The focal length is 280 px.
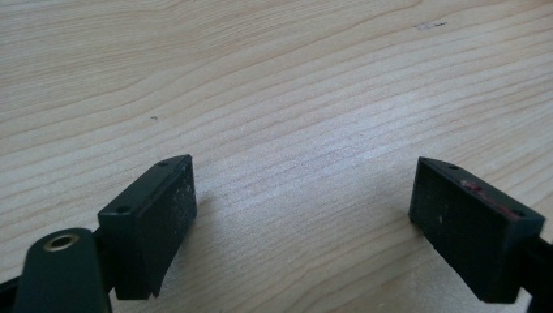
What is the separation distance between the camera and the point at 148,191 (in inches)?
2.68

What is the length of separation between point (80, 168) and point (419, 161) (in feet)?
0.415

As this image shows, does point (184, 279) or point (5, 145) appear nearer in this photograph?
point (184, 279)

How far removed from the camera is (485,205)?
0.064 meters

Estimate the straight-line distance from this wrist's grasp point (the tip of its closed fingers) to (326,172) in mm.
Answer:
10

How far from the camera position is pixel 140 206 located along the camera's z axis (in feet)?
0.202

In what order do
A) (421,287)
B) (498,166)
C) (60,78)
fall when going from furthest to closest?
(60,78), (498,166), (421,287)

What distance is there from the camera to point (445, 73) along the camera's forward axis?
138mm

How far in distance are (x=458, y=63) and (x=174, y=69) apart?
0.464 feet

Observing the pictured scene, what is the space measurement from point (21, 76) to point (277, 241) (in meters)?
0.146

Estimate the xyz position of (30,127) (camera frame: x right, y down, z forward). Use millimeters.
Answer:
(-108, -13, 123)

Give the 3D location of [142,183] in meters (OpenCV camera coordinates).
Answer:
(-0.034, 0.007, 0.072)

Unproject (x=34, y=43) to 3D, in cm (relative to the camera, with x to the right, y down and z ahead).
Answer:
(-12.6, -5.9, 14.6)

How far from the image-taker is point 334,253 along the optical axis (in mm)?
100

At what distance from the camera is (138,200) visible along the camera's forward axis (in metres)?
0.064

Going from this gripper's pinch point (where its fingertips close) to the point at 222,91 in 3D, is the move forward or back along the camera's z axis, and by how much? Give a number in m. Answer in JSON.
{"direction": "forward", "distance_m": 0.019}

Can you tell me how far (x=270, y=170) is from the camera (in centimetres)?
11.4

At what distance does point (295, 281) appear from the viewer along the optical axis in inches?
3.76

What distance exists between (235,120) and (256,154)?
0.019 m

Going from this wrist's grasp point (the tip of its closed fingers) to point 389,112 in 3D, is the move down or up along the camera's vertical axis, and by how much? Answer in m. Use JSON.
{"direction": "up", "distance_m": 0.027}

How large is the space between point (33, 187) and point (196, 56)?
0.293ft

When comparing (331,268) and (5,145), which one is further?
(5,145)

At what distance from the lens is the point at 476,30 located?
5.98 inches

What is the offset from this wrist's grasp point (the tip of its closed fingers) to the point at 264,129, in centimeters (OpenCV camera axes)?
(-1.5, -1.9, 0.9)

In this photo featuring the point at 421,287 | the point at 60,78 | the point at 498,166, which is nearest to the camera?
the point at 421,287

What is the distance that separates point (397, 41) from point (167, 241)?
144 millimetres
